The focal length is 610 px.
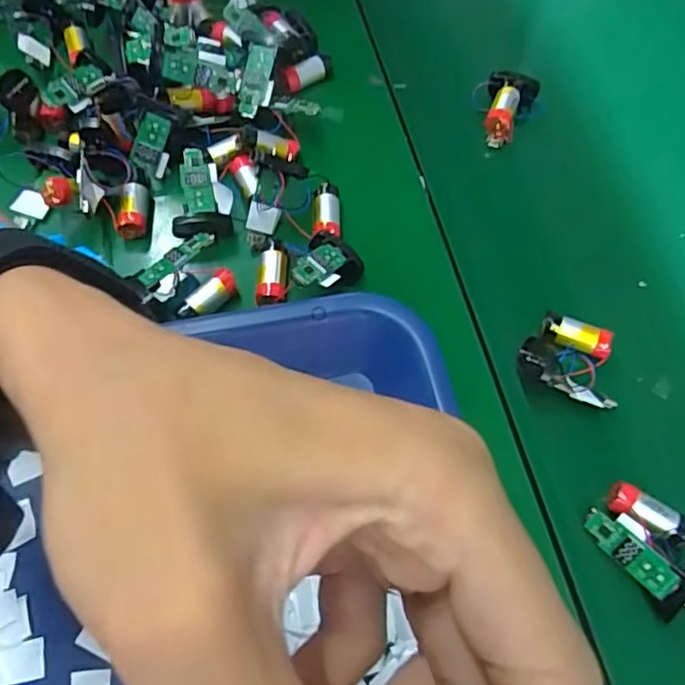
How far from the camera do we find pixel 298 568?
107 mm

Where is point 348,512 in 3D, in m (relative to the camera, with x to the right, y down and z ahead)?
(0.001, 0.031, 0.110)

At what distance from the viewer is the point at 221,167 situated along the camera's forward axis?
1.181 feet

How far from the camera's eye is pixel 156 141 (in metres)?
0.352

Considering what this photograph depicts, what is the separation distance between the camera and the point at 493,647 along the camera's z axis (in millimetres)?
104

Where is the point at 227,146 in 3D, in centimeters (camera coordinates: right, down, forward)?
(-6.9, -11.8, 36.7)

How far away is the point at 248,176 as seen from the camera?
14.20 inches

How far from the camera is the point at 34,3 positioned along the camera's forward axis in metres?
0.401

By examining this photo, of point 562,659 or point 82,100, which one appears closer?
point 562,659

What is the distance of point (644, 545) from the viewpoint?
0.272m

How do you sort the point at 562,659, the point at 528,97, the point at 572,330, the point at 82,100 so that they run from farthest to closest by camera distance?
the point at 528,97 → the point at 82,100 → the point at 572,330 → the point at 562,659

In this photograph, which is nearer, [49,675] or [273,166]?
[49,675]

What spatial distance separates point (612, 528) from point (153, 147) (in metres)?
0.314

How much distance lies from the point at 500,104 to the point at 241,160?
0.168 meters

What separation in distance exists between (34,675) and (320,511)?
211mm

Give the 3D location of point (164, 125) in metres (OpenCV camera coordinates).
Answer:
(-0.101, -0.124, 0.348)

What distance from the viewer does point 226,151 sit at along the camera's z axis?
36.7 centimetres

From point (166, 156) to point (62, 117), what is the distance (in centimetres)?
7.4

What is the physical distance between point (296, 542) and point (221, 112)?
33.5cm

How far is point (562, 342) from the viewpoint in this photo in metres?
0.326

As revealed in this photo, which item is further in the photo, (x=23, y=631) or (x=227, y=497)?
(x=23, y=631)

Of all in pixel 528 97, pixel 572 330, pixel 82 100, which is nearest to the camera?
pixel 572 330

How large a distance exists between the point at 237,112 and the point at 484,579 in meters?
0.336
